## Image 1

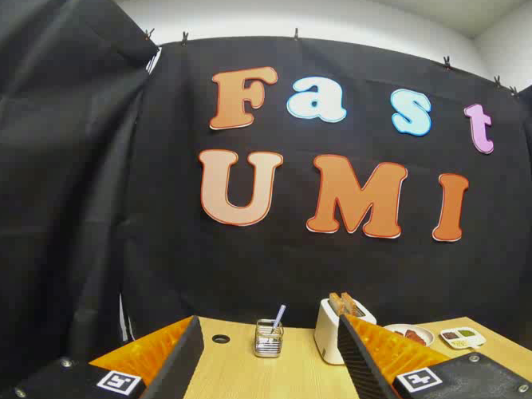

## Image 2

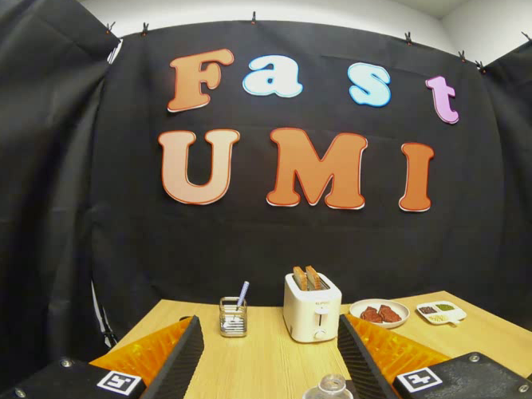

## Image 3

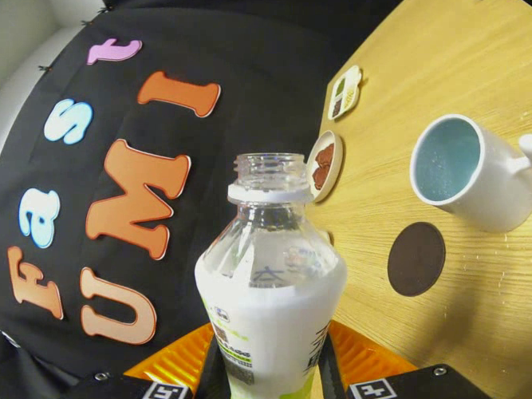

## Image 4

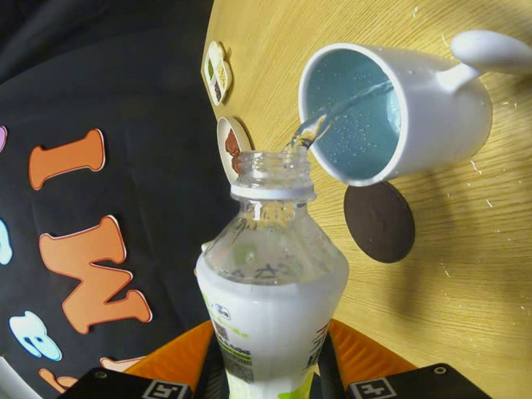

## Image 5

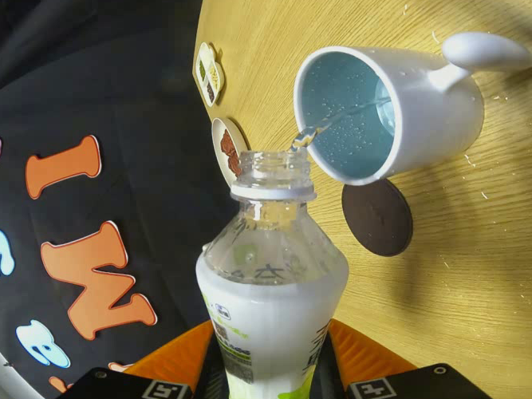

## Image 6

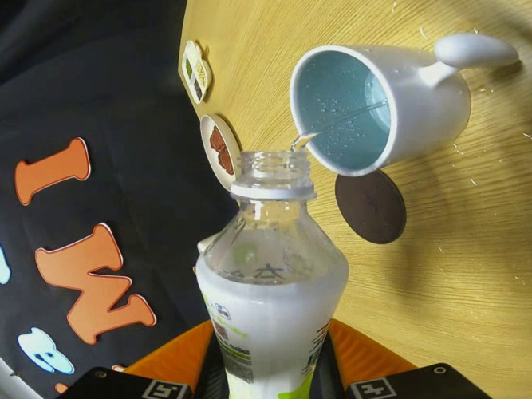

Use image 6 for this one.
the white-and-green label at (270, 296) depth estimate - 7.7 centimetres.
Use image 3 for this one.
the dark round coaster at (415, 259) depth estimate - 26.7 centimetres.
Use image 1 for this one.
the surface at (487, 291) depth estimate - 75.4 centimetres.
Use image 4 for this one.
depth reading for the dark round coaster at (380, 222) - 25.6 centimetres.
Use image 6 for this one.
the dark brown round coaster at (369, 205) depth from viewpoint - 26.3 centimetres.
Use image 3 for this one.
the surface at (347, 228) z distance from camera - 48.6 centimetres.
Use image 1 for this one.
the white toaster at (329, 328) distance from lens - 57.2 centimetres.
